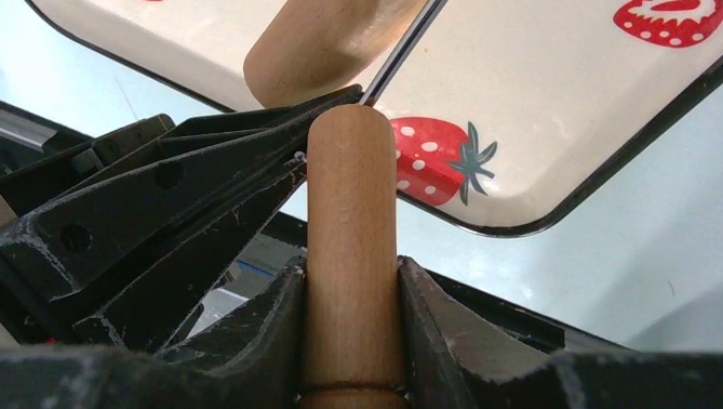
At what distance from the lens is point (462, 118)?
26.4cm

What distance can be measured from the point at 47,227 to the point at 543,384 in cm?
11.8

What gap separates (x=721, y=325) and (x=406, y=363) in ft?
1.062

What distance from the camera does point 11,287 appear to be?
11.7 cm

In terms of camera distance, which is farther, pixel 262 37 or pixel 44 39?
pixel 44 39

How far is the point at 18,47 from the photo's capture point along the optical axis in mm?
330

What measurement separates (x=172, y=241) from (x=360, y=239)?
0.063 meters

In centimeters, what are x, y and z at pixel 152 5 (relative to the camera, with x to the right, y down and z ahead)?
(-12.2, -11.6, 27.0)

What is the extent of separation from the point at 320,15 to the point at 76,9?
219 mm

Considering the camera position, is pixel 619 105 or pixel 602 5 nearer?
pixel 602 5

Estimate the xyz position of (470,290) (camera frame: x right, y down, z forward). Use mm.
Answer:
(89, 70, 381)

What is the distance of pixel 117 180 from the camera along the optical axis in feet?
0.427

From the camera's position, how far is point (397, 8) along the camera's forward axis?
0.153 m

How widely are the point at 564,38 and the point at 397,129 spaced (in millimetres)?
103

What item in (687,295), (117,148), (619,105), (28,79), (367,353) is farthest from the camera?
(28,79)

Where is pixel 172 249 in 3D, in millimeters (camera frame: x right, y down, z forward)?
(-58, 14, 140)

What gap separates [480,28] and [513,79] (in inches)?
1.27

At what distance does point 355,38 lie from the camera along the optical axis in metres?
0.161

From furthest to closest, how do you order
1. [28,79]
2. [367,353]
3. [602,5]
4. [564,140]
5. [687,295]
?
[28,79], [687,295], [564,140], [602,5], [367,353]

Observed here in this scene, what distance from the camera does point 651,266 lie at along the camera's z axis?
0.305 meters

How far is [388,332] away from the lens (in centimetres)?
10.9

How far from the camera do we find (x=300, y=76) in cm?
17.2

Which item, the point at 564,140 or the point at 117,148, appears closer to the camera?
the point at 117,148
